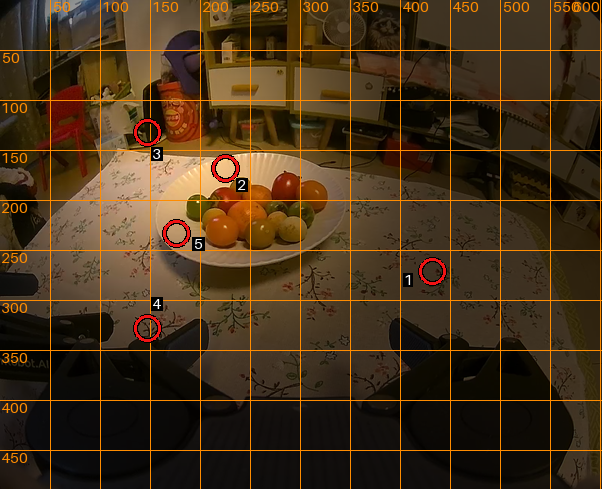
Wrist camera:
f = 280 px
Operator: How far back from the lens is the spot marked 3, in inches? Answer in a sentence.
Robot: It's about 48.3 inches away.
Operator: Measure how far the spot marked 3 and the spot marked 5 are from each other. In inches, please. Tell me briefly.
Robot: Close to 52.6 inches.
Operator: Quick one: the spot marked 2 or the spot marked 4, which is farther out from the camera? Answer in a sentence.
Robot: The spot marked 2 is further.
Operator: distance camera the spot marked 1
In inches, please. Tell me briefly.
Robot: About 10.9 inches from the camera.
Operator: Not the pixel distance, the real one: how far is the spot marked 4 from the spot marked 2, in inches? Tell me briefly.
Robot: Just about 9.1 inches.
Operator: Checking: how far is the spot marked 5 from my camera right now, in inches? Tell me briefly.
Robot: Depth: 10.6 inches.
